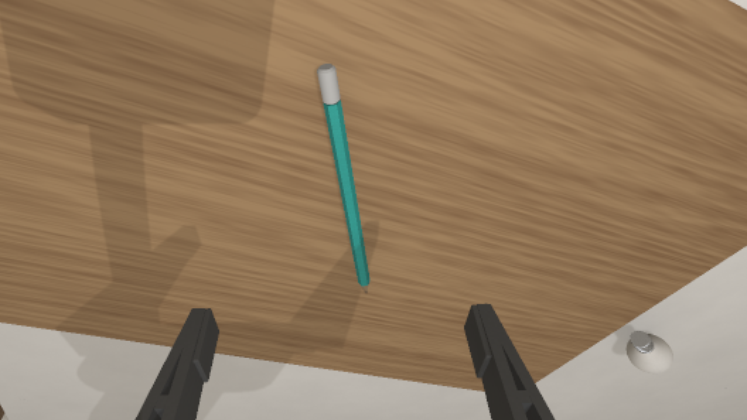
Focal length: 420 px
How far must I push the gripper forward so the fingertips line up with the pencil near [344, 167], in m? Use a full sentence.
The remaining forward travel before the fingers are even with the pencil near [344, 167] is 0.076 meters.

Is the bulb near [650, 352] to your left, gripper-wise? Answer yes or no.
no

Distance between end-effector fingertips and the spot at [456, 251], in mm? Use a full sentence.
The gap from the gripper tips to the spot at [456, 251] is around 129 millimeters.

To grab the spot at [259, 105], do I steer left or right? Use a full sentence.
To reach the spot at [259, 105], the hand has to go left.

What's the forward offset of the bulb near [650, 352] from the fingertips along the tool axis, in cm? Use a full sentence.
Measured along the approach axis, the fingertips are short of the bulb near [650, 352] by 7.2 centimeters.

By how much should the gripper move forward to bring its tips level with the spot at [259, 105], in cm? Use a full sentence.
Along the gripper's pointing direction, the spot at [259, 105] lies ahead of the fingertips by 8.2 centimeters.

